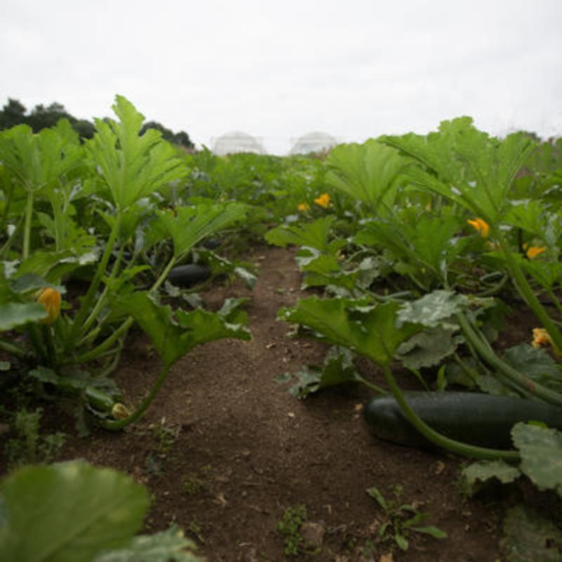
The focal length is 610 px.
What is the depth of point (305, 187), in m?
3.245
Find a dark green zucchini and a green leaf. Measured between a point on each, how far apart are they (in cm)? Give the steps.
Dark green zucchini: at (189, 275), depth ~ 241.9 cm
Green leaf: at (466, 166), depth ~ 138.6 cm
Offset in the image plane ~ 82.1 cm
Depth offset = 241.9 - 138.6 = 103.3 cm
Distance = sqrt(offset in the image plane**2 + depth offset**2) = sqrt(82.1**2 + 103.3**2) = 132.0 cm
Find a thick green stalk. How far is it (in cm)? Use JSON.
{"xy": [93, 288], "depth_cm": 147.9}
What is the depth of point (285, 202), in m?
3.461
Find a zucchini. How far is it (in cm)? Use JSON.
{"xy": [89, 393], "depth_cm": 146.4}
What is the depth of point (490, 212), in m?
1.399
